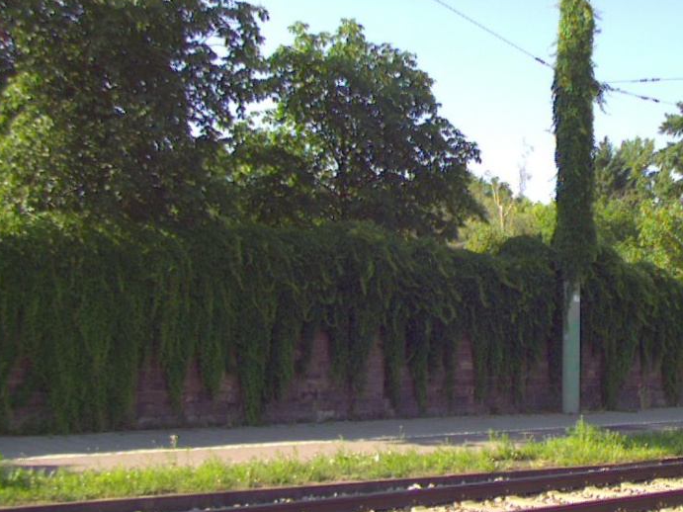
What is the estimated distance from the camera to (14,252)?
13687mm

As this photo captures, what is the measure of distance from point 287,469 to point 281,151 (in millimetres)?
12544

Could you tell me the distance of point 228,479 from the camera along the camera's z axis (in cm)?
959

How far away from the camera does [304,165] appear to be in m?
22.0

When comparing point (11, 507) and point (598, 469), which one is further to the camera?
point (598, 469)

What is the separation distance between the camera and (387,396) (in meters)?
17.7

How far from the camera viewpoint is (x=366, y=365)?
17.3m

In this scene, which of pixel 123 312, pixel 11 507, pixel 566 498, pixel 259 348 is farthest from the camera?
pixel 259 348

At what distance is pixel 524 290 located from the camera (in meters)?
19.4

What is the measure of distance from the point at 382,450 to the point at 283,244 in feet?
18.5

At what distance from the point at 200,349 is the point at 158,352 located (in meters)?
0.70

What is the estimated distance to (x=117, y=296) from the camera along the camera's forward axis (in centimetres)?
1451

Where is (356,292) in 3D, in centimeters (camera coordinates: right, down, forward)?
(28, 62, 1709)

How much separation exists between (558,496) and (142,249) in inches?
291

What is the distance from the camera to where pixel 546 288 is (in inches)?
781

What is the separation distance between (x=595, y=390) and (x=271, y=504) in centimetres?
1420

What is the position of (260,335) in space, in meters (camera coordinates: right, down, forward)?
(-1.29, 1.24, 15.94)

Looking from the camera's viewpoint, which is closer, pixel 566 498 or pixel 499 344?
pixel 566 498

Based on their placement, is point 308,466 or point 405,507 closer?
point 405,507

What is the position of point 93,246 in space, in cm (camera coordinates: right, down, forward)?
(-347, -10, 1425)

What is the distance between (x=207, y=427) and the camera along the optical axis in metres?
15.2

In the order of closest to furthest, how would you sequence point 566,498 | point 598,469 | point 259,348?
point 566,498 → point 598,469 → point 259,348

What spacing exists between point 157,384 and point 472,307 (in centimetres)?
655
